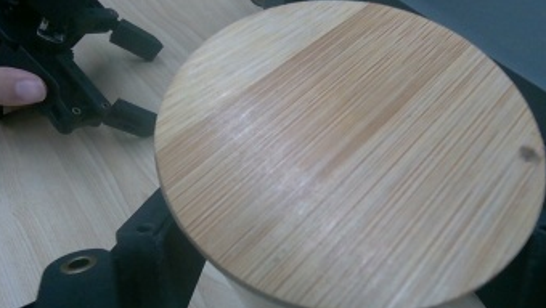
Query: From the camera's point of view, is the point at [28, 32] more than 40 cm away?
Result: No
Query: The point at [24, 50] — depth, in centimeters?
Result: It's 21.7 cm away.
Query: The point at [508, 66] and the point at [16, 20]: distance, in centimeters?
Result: 26.3 cm
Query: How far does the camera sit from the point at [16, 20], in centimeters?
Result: Close to 22.1 cm.
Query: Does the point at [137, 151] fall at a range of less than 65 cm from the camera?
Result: Yes
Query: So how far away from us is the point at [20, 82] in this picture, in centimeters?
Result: About 21.4 cm.
